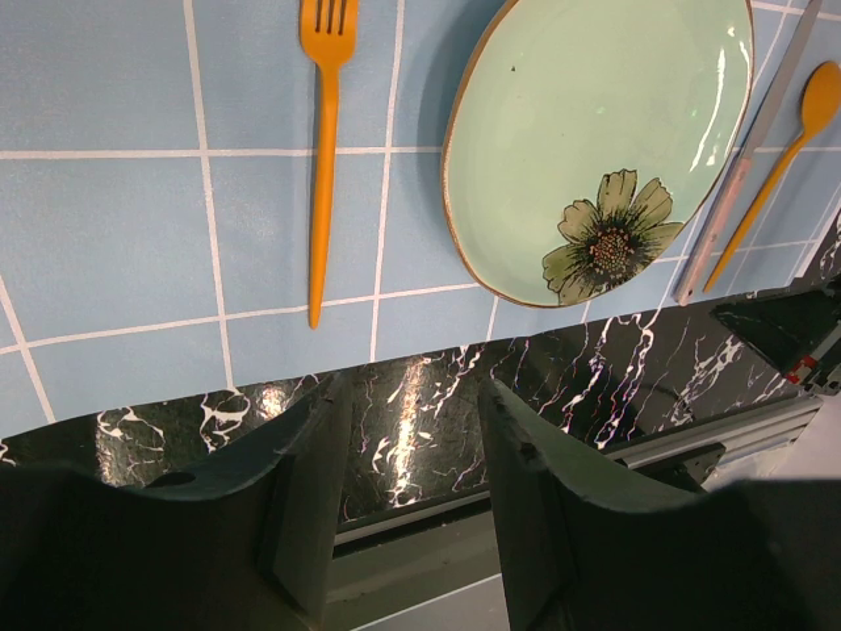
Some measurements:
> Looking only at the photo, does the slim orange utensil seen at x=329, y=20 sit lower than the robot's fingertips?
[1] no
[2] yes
1
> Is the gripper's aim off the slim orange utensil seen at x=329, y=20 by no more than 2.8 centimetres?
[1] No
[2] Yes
1
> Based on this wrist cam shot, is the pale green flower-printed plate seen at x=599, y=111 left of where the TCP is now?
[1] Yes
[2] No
2
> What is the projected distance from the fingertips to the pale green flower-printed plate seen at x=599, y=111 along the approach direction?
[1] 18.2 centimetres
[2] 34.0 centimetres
1
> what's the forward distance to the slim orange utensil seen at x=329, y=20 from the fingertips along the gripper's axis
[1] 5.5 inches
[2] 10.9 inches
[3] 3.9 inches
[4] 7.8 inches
1
